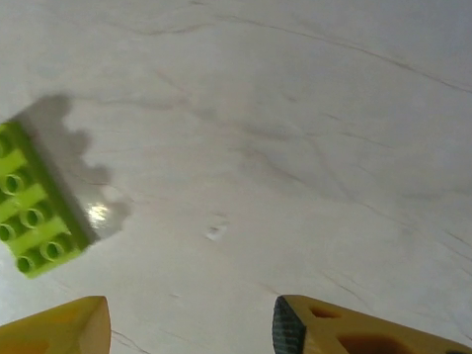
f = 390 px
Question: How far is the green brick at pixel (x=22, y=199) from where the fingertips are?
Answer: It measures 101 mm.

